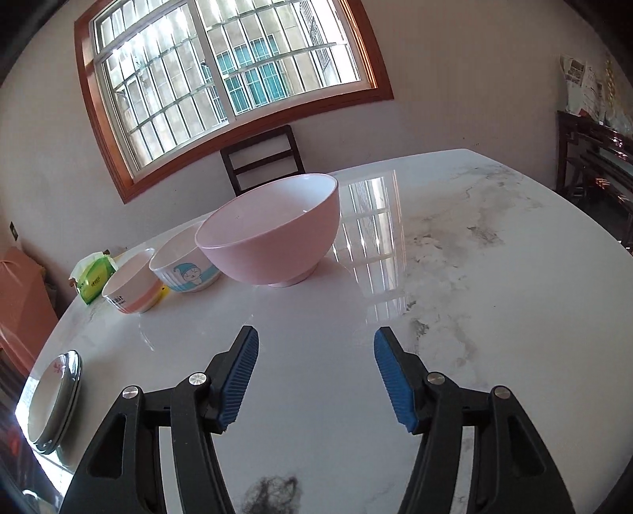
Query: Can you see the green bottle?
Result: no
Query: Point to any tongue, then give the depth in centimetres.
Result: tongue not found
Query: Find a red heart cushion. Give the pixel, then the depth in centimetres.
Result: not found
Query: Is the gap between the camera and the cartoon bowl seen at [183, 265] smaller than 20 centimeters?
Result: no
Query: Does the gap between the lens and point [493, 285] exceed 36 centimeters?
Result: no
